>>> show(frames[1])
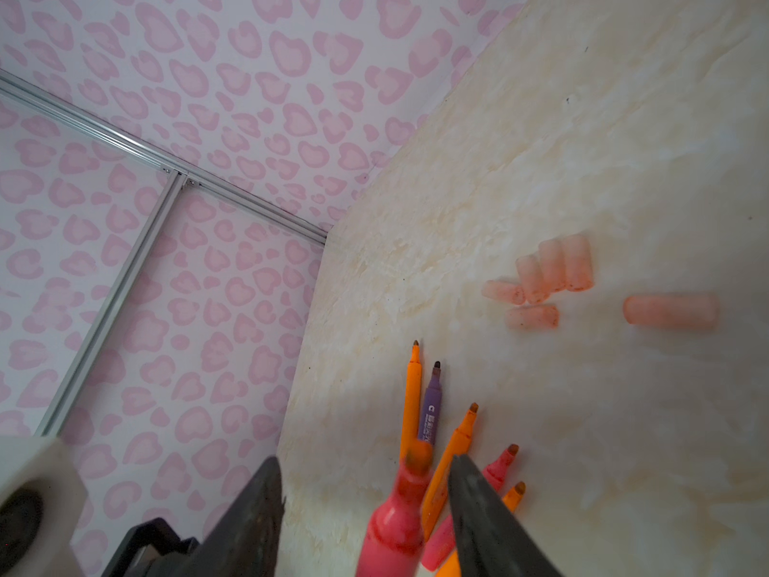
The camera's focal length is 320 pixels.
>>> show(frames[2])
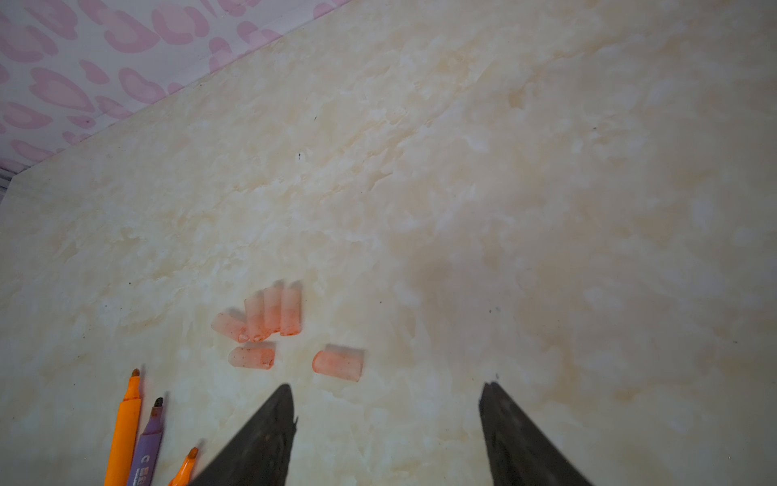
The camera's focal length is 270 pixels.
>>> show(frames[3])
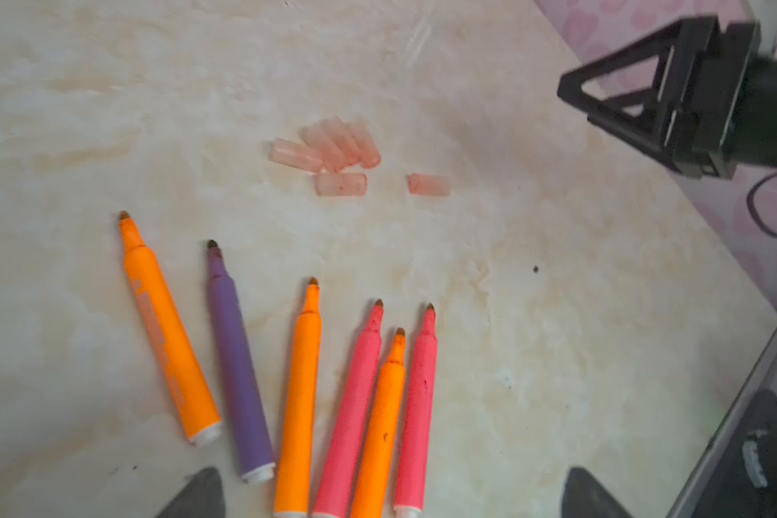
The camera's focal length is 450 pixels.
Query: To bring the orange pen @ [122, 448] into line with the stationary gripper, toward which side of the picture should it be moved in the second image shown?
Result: right
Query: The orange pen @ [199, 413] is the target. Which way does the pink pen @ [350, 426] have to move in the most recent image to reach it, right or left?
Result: left
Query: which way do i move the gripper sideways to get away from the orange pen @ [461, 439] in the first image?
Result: left
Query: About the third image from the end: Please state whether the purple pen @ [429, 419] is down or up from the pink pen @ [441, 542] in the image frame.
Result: up
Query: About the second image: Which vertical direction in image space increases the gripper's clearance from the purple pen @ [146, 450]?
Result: up
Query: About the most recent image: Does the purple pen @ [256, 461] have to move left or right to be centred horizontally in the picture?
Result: right
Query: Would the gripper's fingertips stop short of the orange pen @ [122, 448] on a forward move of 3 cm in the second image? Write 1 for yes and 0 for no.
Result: 1
